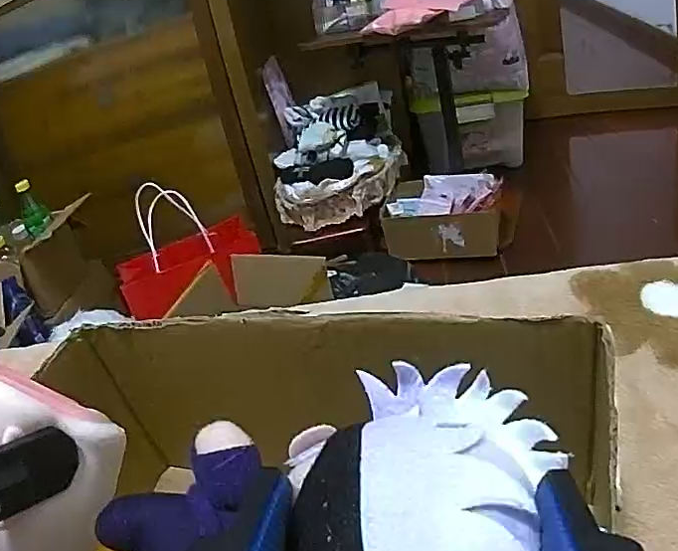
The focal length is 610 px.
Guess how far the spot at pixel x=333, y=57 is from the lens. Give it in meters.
Somewhere near 1.457 meters.
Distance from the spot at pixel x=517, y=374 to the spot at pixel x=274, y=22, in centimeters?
Roughly 137.2 centimeters.
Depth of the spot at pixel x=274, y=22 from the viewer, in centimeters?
The depth is 140.4 centimeters.
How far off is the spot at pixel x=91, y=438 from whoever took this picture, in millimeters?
Roughly 170 millimeters from the viewpoint.
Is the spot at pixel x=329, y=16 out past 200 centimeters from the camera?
No
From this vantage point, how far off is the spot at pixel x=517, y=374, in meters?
Looks like 0.219 meters.
